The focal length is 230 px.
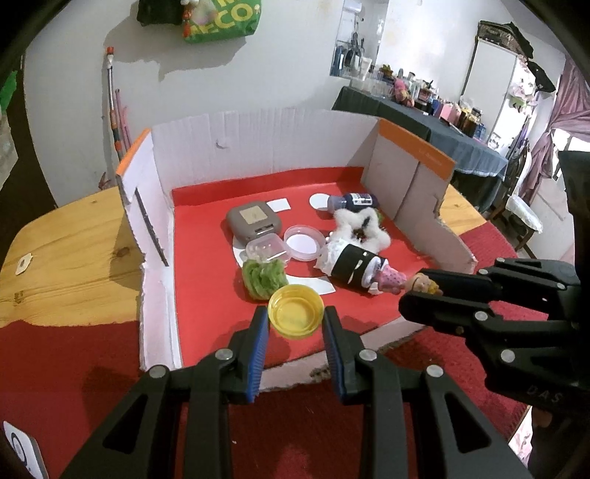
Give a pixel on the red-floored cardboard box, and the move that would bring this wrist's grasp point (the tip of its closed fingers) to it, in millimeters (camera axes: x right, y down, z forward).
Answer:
(257, 133), offset (-41, -170, 90)

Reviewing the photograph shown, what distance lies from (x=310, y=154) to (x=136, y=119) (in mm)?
1098

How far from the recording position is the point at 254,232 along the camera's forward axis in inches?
8.15

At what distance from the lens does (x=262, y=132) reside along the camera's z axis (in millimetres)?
222

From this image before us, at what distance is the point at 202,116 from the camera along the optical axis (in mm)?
183

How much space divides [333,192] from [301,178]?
0.05 m

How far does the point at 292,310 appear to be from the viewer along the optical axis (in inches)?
4.82

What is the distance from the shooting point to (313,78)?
953 mm

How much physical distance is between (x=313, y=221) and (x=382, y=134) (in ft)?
0.50

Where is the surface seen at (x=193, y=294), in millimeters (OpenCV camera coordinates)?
(-87, 33, 176)

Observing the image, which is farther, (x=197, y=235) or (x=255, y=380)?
(x=197, y=235)

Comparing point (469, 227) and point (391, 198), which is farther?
point (469, 227)

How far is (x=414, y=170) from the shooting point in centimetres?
22.2

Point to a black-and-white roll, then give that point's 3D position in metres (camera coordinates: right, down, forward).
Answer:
(353,268), at (0.049, 0.011, 0.187)

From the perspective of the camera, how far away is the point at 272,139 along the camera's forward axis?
0.23 metres

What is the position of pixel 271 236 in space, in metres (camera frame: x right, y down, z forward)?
(-0.023, -0.018, 0.209)

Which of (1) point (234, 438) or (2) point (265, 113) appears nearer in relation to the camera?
(1) point (234, 438)

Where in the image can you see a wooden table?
(70, 251)

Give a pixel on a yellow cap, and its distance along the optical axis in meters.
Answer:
(295, 313), 0.122 meters

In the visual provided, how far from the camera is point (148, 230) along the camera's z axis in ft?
0.53

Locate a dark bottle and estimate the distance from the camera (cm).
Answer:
[356, 202], 24.6 cm

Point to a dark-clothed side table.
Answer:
(442, 129)

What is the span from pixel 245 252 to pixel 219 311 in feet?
0.21
